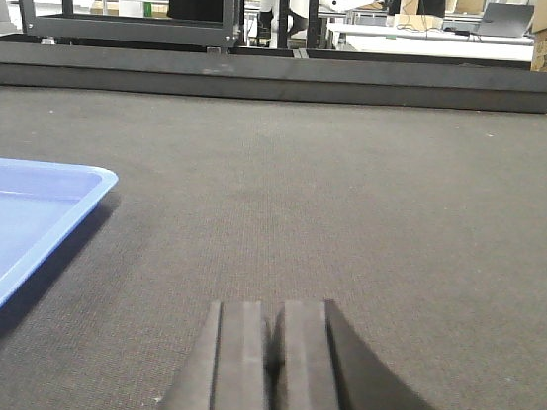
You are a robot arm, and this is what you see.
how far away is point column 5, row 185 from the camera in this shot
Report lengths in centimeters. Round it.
approx. 50 centimeters

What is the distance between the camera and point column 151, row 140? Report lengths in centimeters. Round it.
approx. 71 centimeters

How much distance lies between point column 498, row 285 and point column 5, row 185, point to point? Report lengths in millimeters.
approx. 474 millimeters

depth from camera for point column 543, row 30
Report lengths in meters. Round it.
approx. 1.07 meters

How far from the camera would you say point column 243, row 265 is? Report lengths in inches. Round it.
approx. 16 inches

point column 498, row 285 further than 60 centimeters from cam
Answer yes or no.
no

